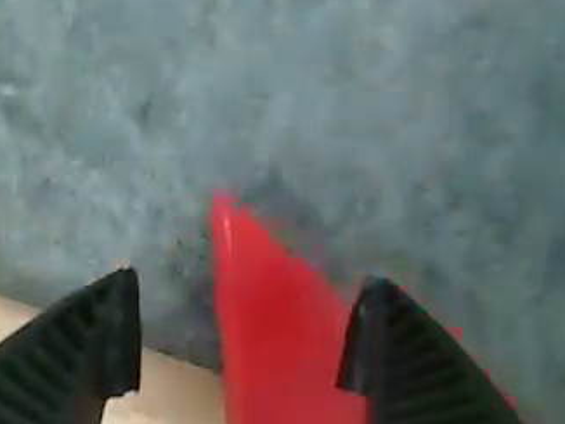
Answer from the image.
[request] How far is the spot at pixel column 318, row 153 from me, looking through this camera, in millimetres? No need to be exact. Tell me briefly.
[reply] Somewhere near 155 mm.
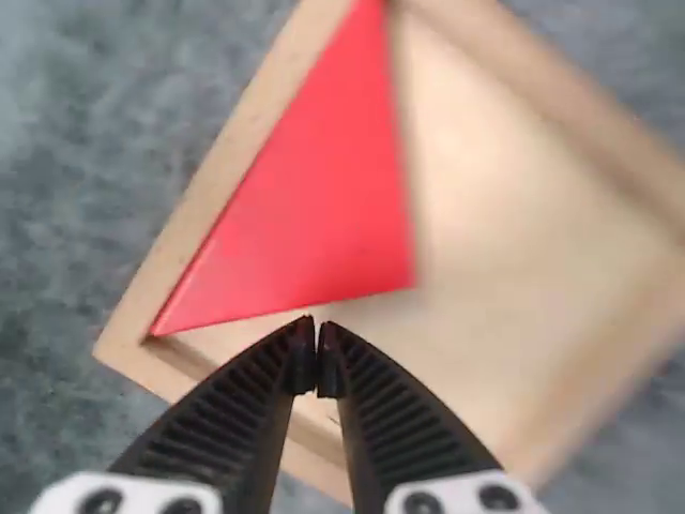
[request] How far is the spot at pixel column 51, row 428 from me, looking through this camera, in millimetres? No need to be exact. Tell me briefly.
[reply] Somewhere near 144 mm.
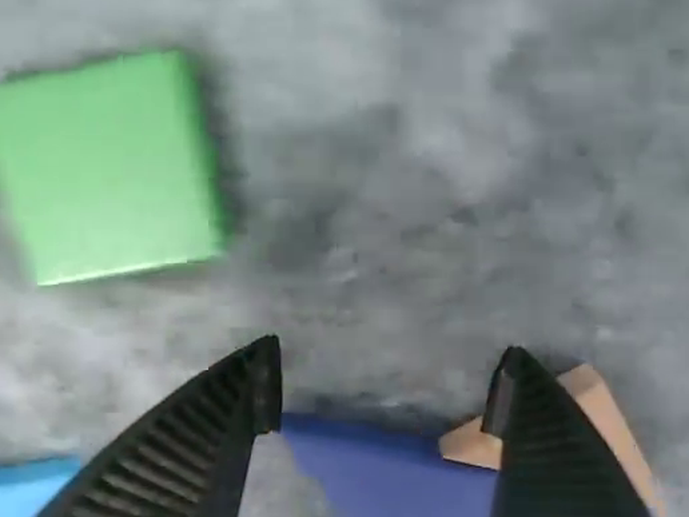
[request] How far is the spot at pixel column 293, row 158 from me, looking through this camera, in millimetres? No need to be exact. Tell me briefly.
[reply] Somewhere near 111 mm.
